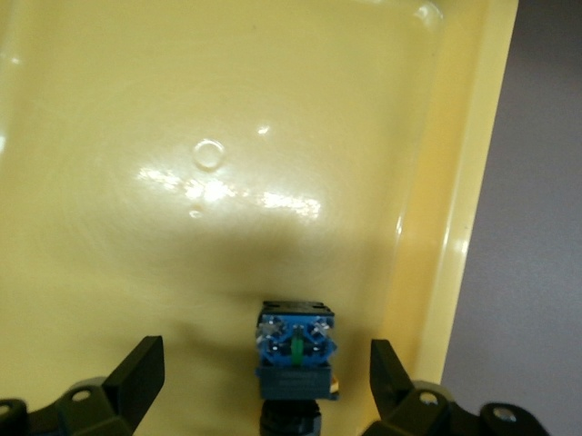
> sideways + vertical offset from gripper axis to the yellow tray near column 211, row 158
Reply in plain English.
Before approaching the yellow tray near column 211, row 158, the arm must first move 0.031 meters to the left and 0.089 meters up.
> From where this photo was taken, how far away is the yellow tray near column 211, row 158? Reply in plain English.
The range from the camera to the yellow tray near column 211, row 158 is 0.182 meters.
